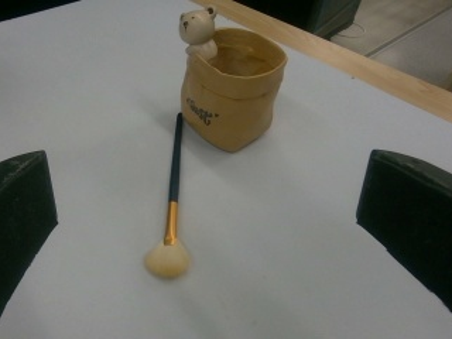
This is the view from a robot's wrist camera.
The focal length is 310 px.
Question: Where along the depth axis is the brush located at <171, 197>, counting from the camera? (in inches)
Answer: 9

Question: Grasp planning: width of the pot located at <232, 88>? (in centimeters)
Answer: 7

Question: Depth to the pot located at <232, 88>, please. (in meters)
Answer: 0.22

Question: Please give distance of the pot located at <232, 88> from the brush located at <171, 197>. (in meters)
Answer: 0.09

